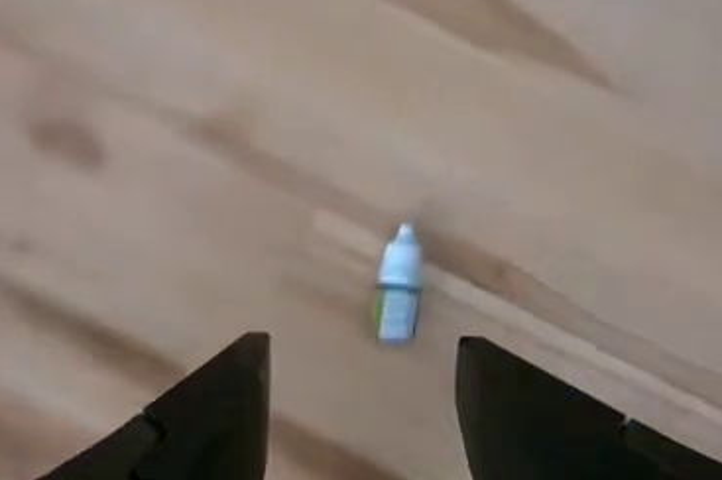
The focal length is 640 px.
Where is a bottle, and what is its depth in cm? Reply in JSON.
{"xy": [402, 254], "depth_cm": 26.6}
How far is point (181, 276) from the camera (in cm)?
28.2
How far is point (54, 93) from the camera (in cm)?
28.4
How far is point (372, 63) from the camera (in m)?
0.286
